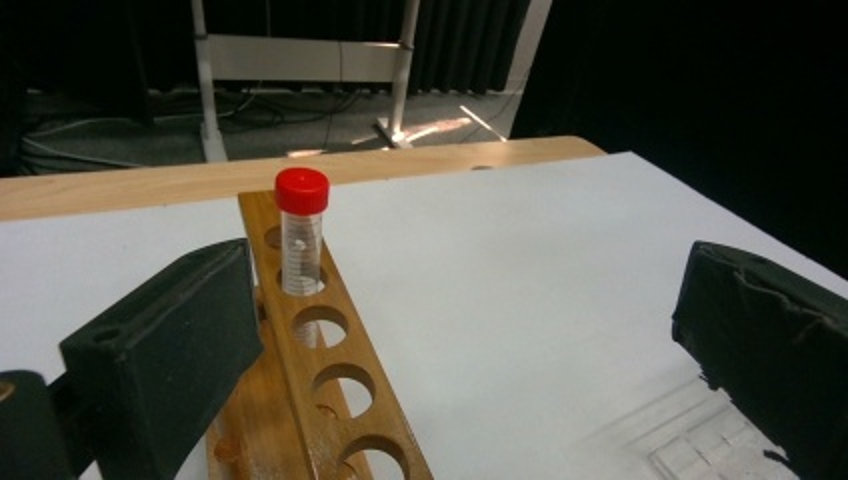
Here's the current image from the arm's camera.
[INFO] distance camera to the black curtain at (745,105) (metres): 0.997
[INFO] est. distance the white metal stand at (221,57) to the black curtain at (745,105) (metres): 1.563
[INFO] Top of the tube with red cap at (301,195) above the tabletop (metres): 0.133
